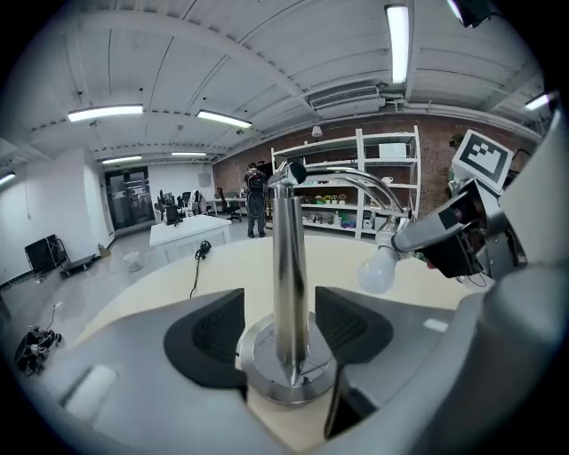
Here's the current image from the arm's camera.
> Guess how far the point at 334,132 is from the lens. In m, please. Digits only.
2.64
> In the actual world, the point at 182,221 is how far from the upright pole near 288,266? In m, please. Digits only.
1.46
> Determine the distance from the point at 236,112 to the point at 252,123. In m, please. Digits only.
0.76
> checking depth order, the point at 364,234 or the upright pole near 288,266 nearer the camera?
upright pole near 288,266
